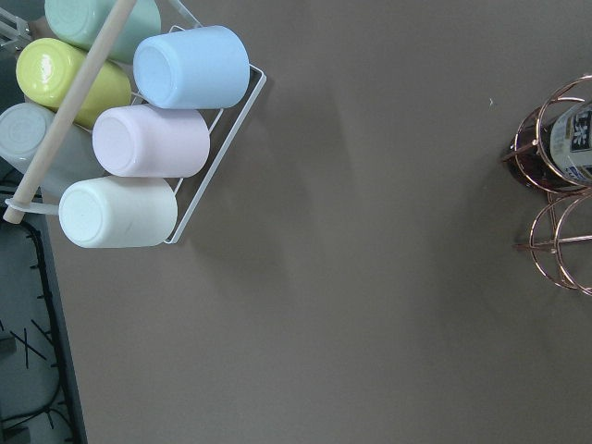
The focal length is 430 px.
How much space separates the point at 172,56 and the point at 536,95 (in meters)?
0.355

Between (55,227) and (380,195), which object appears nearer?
(380,195)

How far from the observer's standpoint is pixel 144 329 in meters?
0.510

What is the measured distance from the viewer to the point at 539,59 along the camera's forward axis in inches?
17.21

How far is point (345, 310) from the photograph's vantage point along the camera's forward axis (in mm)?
468

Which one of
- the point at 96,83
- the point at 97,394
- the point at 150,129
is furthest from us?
the point at 97,394

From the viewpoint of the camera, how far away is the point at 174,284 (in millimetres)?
504

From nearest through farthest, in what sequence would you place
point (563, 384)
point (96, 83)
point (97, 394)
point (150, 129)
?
point (150, 129), point (96, 83), point (563, 384), point (97, 394)

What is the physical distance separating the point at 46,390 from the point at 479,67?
4.768ft

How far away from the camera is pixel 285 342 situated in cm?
47.9

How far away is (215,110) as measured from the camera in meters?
0.490

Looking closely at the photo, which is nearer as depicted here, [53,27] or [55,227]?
[53,27]

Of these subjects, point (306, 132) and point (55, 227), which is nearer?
point (306, 132)

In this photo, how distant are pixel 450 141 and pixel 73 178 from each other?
37.7 centimetres

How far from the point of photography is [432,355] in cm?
45.0

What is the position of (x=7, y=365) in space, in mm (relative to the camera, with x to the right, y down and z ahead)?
(-905, 444, 1341)

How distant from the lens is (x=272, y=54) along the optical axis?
1.604 ft

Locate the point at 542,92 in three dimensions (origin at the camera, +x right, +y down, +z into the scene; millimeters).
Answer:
(250, -134, 436)

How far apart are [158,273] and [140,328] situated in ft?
0.230

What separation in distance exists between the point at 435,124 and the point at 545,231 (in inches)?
6.12

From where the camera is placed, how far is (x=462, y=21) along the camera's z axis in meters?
0.452

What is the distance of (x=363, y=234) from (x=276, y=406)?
0.215 meters

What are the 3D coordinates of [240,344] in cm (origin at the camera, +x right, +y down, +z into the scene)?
(-6.4, 13.6, 48.8)
